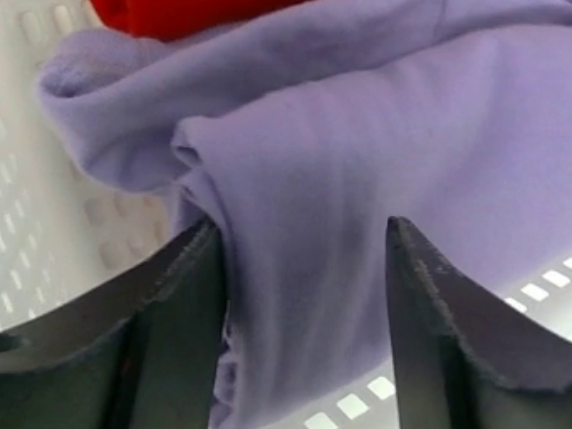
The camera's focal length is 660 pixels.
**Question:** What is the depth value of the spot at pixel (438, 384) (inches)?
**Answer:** 2.9

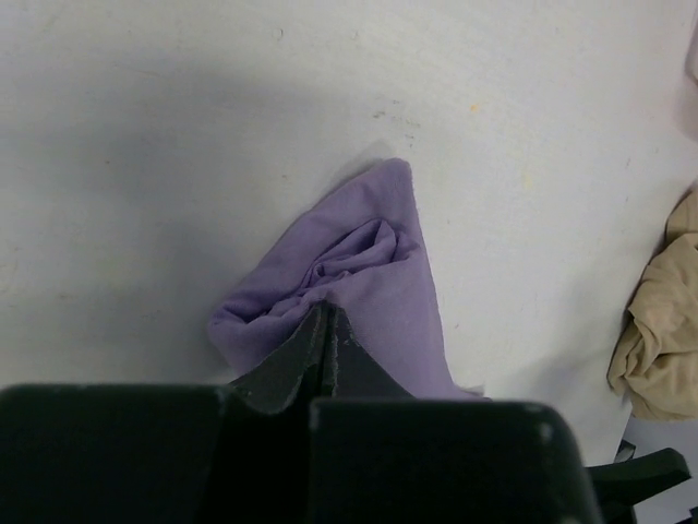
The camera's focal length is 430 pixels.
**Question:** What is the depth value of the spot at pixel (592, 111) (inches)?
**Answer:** 11.1

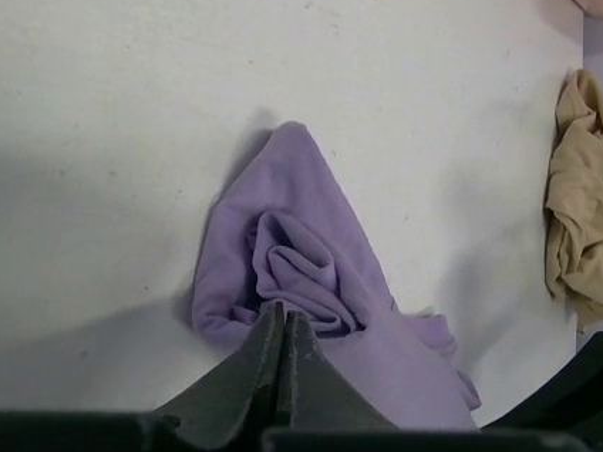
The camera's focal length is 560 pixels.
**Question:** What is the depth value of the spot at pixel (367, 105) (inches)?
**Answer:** 11.4

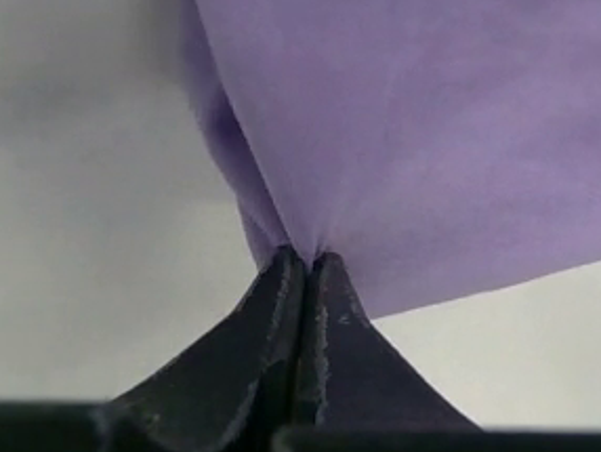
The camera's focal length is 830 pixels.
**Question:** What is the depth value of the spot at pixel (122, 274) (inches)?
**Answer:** 9.1

